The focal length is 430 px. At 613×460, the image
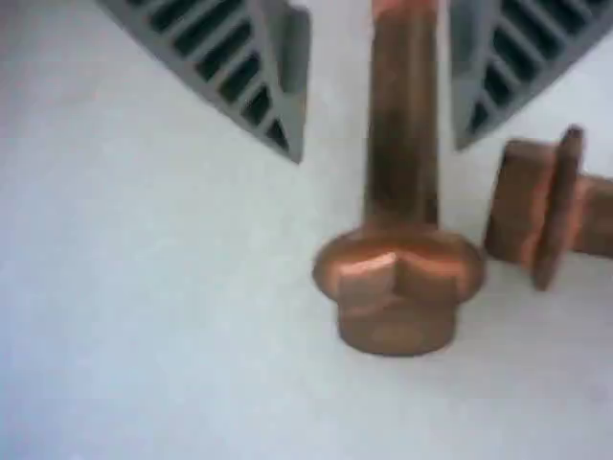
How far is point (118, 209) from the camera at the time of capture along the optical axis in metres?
0.131

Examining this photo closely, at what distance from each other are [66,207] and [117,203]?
16 mm

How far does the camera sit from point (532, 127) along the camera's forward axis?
111 mm

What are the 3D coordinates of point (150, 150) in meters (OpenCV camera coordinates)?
(-0.040, -0.020, 0.121)

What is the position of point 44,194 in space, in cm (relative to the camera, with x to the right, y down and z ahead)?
(-7.4, -0.9, 13.0)

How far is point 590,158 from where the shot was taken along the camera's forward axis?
11.5 centimetres

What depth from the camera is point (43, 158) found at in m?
0.123

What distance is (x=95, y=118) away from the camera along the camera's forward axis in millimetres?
117

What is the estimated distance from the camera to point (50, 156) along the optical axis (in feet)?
0.404

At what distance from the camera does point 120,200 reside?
129 mm

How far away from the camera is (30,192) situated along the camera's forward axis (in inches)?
5.09
